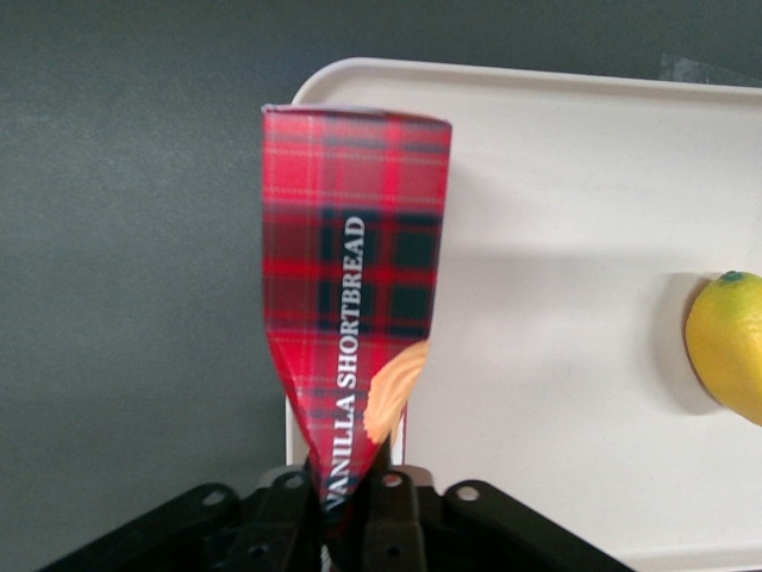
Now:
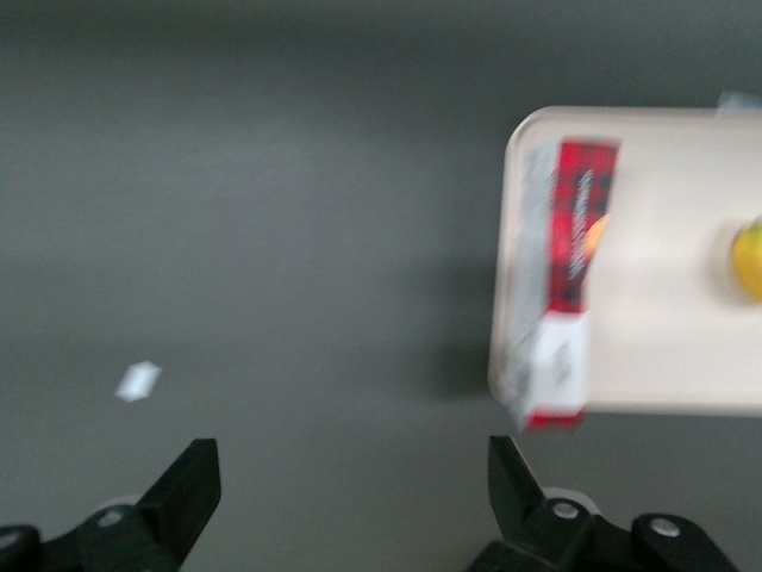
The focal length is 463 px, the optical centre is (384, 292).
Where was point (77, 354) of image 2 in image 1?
out of view
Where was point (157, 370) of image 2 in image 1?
out of view
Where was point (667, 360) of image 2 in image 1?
[587, 502]
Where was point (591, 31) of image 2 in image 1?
out of view
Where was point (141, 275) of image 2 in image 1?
out of view
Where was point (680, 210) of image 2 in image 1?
[602, 254]
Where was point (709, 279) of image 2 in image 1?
[649, 368]
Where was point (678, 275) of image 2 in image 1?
[601, 364]
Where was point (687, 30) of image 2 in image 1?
out of view
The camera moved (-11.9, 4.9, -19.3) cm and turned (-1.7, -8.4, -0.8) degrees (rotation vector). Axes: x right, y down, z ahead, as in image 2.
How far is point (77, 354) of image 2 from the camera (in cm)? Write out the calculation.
Same point in image 1: out of view, so can't triangulate
Estimated depth ≈ 44.5 cm
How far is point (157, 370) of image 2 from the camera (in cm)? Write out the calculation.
Same point in image 1: out of view, so can't triangulate
Estimated depth ≈ 44.8 cm
